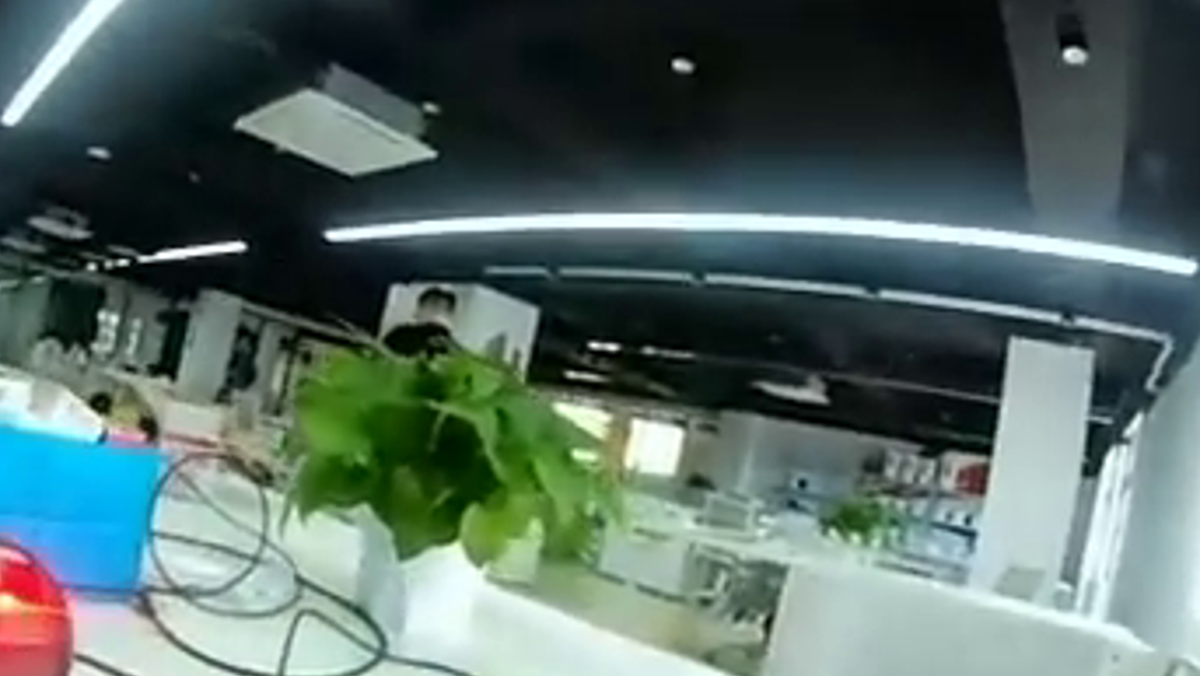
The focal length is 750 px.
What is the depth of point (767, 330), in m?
4.963
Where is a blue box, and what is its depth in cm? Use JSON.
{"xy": [68, 499], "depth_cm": 55.8}
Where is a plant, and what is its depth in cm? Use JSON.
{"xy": [442, 443], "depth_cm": 69.8}
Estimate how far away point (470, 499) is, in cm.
69.9
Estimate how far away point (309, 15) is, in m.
2.951
